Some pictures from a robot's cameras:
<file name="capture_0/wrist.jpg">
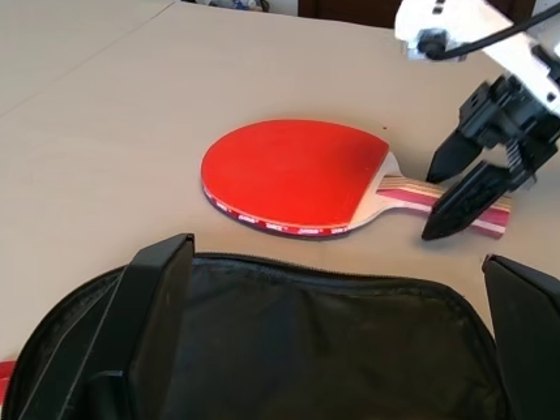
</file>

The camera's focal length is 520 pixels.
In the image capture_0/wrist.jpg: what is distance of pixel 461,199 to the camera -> 36.1cm.
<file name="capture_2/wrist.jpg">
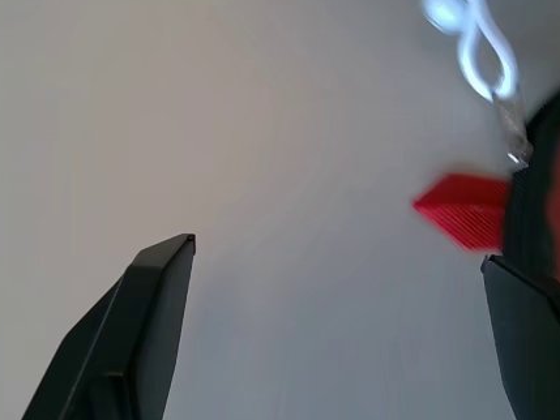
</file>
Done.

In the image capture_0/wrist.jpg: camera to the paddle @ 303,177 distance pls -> 43.5cm.
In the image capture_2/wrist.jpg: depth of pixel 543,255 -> 15.7cm.
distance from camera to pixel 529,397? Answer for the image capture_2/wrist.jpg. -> 9.8cm.
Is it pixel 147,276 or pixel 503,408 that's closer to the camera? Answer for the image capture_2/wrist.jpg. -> Pixel 147,276.
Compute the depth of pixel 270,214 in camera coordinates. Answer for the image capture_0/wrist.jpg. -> 40.0cm.
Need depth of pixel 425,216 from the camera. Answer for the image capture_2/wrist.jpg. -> 18.3cm.
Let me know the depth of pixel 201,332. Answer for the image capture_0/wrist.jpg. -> 31.6cm.
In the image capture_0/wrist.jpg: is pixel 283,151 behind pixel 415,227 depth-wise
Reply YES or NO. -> YES.
